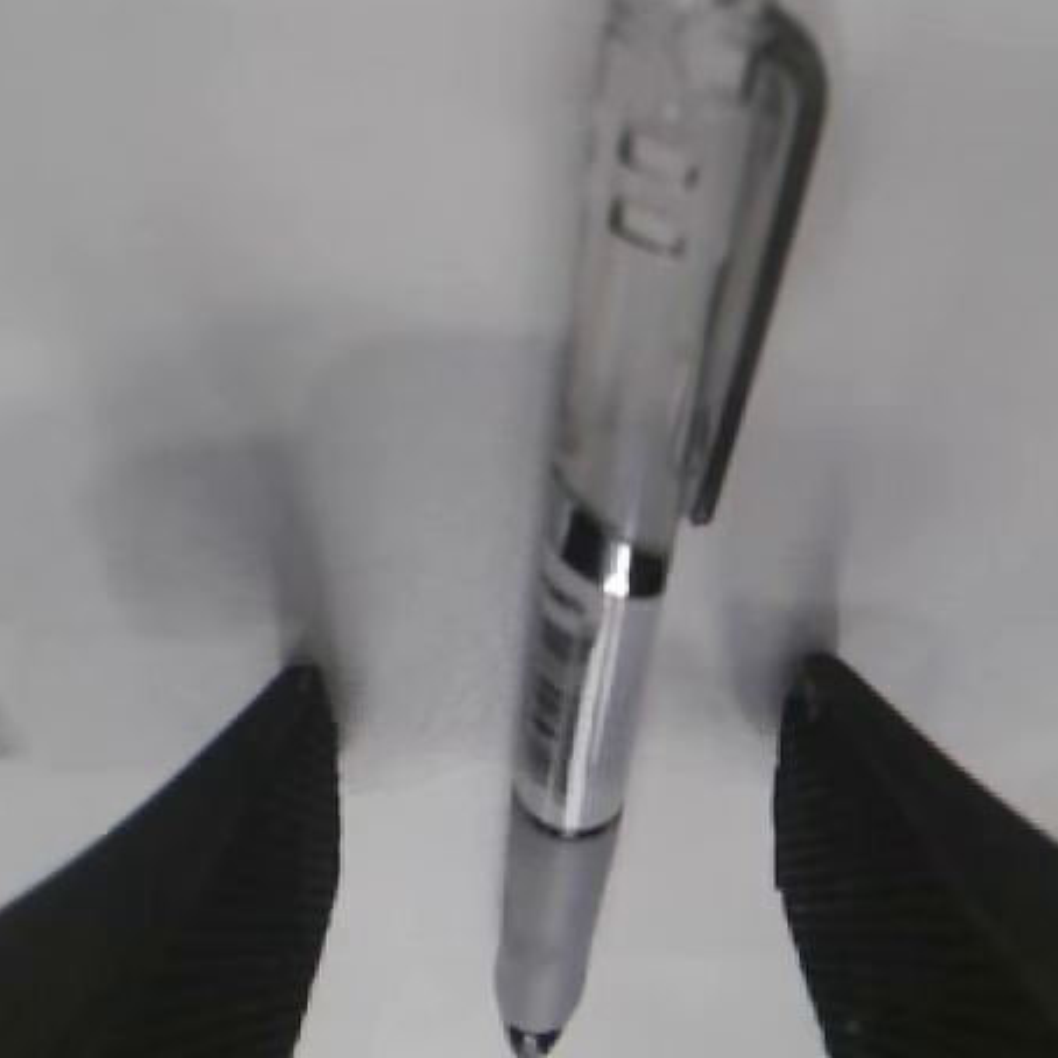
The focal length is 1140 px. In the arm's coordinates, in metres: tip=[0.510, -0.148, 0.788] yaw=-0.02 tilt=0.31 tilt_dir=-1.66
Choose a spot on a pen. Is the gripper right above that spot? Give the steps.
Pen: pixel (707, 115)
Going straight down, the gripper lands at: (548, 694)
Gap right in the picture ~ 0.010 m
Gap up in the picture ~ 0.067 m
Picture right, in the arm's axes = (cos(yaw), sin(yaw)) = (cos(-0.02), sin(-0.02)) = (1.000, -0.020)
Picture up, in the arm's axes = (-sin(yaw), cos(yaw)) = (0.020, 1.000)
Move = gap right * picture right + gap up * picture up = 0.010 * (1.000, -0.020) + 0.067 * (0.020, 1.000) = (0.011, 0.067) m
Target = tip + move = (0.510, -0.148) + (0.011, 0.067) = (0.521, -0.081) m
Distance to move = sqrt(0.011**2 + 0.067**2) = 0.068 m
Lined up (within 0.02 m)? 0.068 >= 0.02, so no
